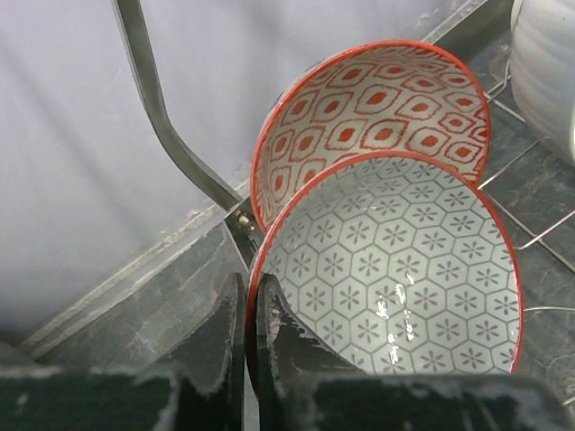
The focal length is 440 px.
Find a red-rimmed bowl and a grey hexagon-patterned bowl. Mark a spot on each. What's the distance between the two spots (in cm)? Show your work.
Red-rimmed bowl: pixel (391, 95), depth ≈ 22.8 cm
Grey hexagon-patterned bowl: pixel (388, 253), depth ≈ 17.4 cm
Difference across the image ≈ 8.1 cm
Depth difference = 22.8 − 17.4 = 5.4 cm
Straight-line distance = √(difference across the image² + depth difference²) = √(8.1² + 5.4²) = 9.7 cm
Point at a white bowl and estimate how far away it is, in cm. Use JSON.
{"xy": [563, 11], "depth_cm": 14.7}
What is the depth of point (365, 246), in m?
0.173
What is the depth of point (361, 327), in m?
0.171
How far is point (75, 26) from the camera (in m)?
0.241
